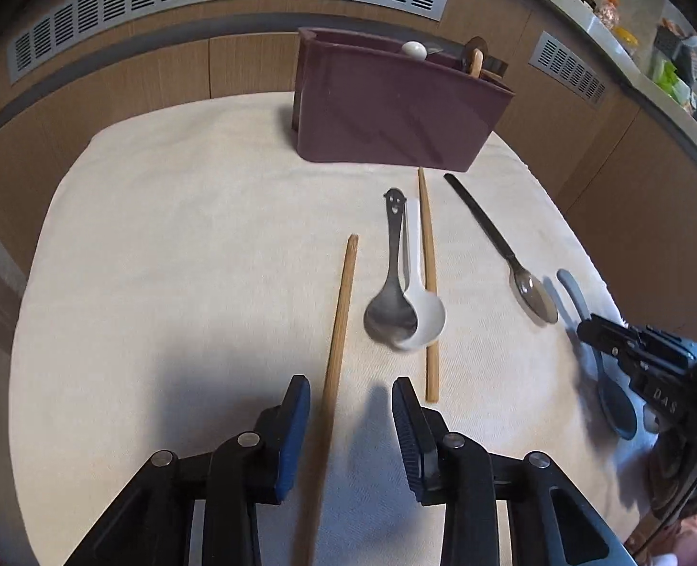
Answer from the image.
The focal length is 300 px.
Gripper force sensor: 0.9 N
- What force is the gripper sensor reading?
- 0.9 N
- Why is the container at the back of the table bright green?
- It isn't bright green; the container at the back is a dark purplish red.
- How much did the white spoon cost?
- I can't tell what it cost from a photo.
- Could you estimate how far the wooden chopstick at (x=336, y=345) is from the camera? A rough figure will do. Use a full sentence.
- The depth of the wooden chopstick at (x=336, y=345) is 15 cm.
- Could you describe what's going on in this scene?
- A table covered with a cream cloth holds several spoons and two thin wooden sticks, with a dark purplish-red container of utensils at the back. Black gripper jaws reach in from the bottom, and another black gripper is at the right by a blue-grey spoon. Wood-toned panels with vents and part of a counter are visible behind the table.
